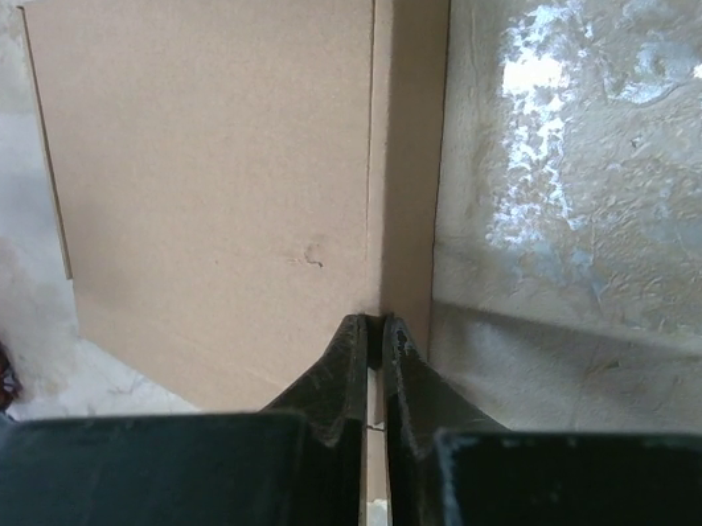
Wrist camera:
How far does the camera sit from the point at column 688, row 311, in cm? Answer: Roughly 11.9 cm.
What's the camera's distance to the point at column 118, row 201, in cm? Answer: Its depth is about 22.1 cm.
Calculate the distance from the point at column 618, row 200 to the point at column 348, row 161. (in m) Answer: ~0.069 m
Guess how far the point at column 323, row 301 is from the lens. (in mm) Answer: 155 mm from the camera.
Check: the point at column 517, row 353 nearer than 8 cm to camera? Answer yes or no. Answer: No.
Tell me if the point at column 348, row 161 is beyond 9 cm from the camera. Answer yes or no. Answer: Yes.
